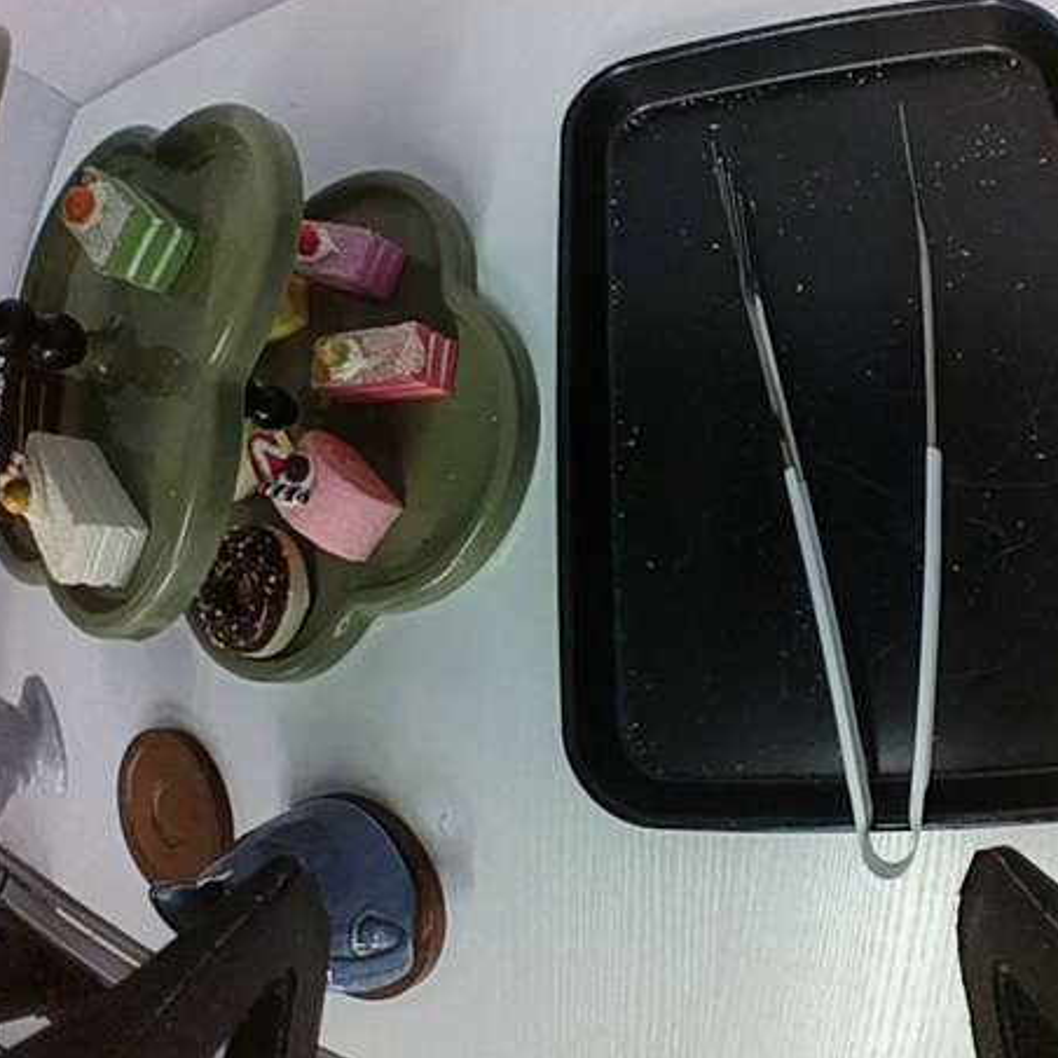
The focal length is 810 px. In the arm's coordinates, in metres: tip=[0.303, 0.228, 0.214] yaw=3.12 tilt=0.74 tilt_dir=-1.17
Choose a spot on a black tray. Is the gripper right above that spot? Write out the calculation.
Black tray: pixel (694, 684)
Where the gripper would land: (837, 745)
Gap right in the picture ≈ -0.060 m
Gap up in the picture ≈ 0.022 m
Picture right, in the arm's axes = (cos(yaw), sin(yaw)) = (cos(3.12), sin(3.12)) = (-1.000, 0.022)
Picture up, in the arm's axes = (-sin(yaw), cos(yaw)) = (-0.022, -1.000)
Move = gap right × picture right + gap up × picture up = -0.060 × (-1.000, 0.022) + 0.022 × (-0.022, -1.000) = (0.060, -0.023) m
New position = tip + move = (0.303, 0.228) + (0.060, -0.023) = (0.363, 0.205) m
Length of the move = √(0.060² + (-0.023)²) = 0.064 m
Lined up (within 0.02 m)? 0.064 ≥ 0.02, so no
